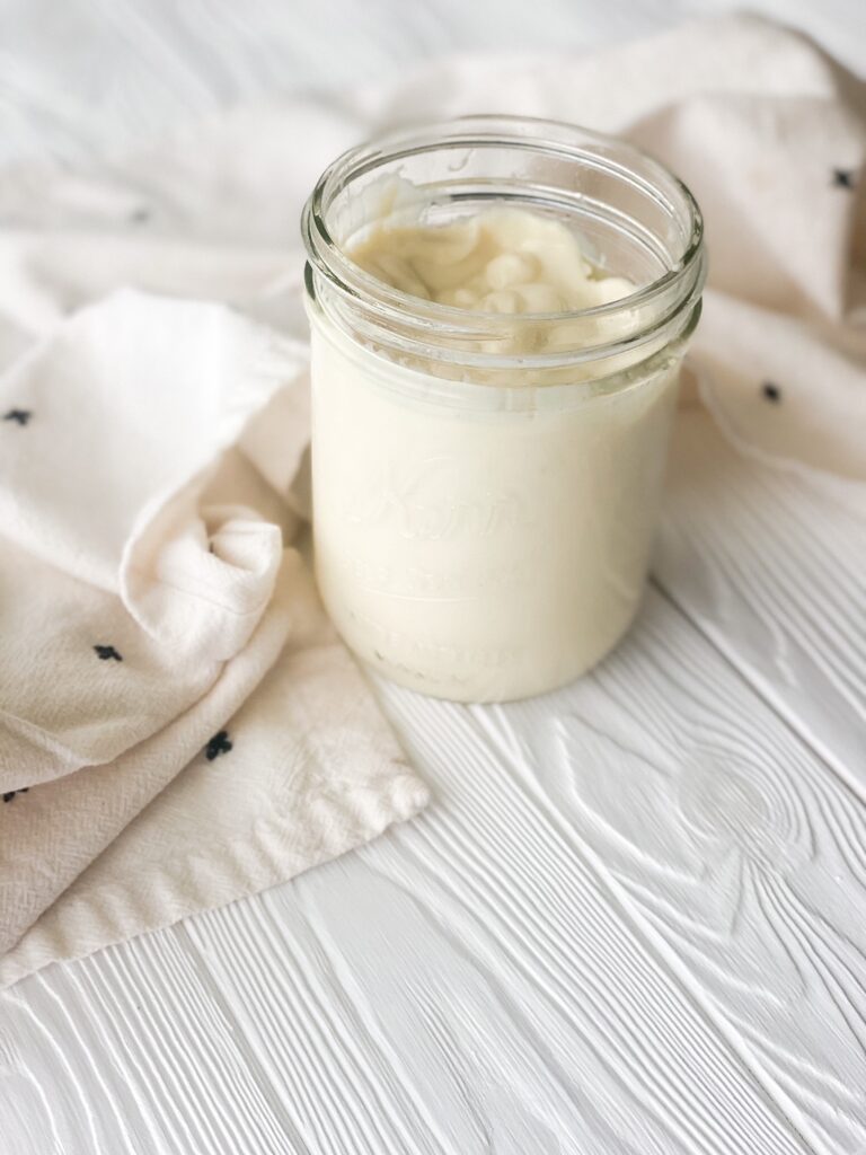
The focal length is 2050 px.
At what distance from the camera does the glass mason jar appear in m? No need to be exact. -> around 0.43m
At what distance from the camera does the white creamy mayonnaise appear in m? No need to be exact. -> around 0.44m
At what distance from the camera does the jar mouth opening appear in m? No need to be exact. -> around 0.48m
At what distance from the camera does the surface at (166, 717) appear in m? No need to be exact. -> around 0.46m
At what distance from the camera does the surface at (15, 778) appear in m? No need to be exact. -> around 0.43m
At what distance from the camera does the surface at (486, 177) appear in m? No need to be exact. -> around 0.49m
Given 0.3m, is the surface at (245, 679) nearer the camera than that? -> nope
